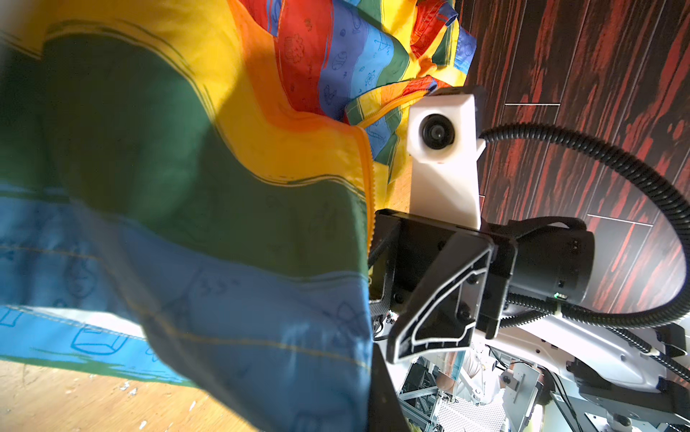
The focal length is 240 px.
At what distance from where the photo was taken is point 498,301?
15.0 centimetres

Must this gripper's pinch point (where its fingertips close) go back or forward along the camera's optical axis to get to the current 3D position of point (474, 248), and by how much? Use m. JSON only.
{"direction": "forward", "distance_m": 0.041}

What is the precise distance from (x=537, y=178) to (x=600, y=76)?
8.68 inches

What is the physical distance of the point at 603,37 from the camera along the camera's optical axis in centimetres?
49.8

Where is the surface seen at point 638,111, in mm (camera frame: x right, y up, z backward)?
(583, 211, -499)

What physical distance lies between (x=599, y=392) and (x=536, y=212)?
16.93 inches

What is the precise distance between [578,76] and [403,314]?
716 millimetres

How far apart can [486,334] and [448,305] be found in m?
0.033

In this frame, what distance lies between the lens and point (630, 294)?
0.586 metres

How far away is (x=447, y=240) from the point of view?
15.5 centimetres

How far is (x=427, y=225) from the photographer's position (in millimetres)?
162

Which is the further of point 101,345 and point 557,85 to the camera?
point 557,85

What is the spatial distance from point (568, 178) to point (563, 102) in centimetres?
16.6

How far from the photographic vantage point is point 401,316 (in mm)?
106

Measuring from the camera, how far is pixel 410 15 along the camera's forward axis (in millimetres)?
317

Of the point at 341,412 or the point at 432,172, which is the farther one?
the point at 432,172

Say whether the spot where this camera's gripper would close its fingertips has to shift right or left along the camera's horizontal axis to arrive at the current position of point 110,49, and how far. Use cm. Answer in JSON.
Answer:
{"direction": "left", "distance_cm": 8.5}

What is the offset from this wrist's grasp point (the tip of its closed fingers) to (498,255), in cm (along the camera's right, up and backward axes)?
(9.1, 3.0, -6.0)

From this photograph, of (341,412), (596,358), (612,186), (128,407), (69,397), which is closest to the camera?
(341,412)

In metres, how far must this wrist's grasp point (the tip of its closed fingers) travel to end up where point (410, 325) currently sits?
0.028

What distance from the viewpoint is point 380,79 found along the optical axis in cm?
30.1

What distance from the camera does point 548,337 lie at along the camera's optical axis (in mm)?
303

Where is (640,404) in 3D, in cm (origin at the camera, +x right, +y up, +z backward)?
(34.4, -20.8, -29.0)

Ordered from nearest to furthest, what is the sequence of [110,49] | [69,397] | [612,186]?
[110,49] → [69,397] → [612,186]

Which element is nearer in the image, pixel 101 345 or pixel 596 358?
pixel 101 345

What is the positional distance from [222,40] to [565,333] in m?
0.409

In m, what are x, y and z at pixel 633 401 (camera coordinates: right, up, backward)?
(0.339, -0.206, -0.293)
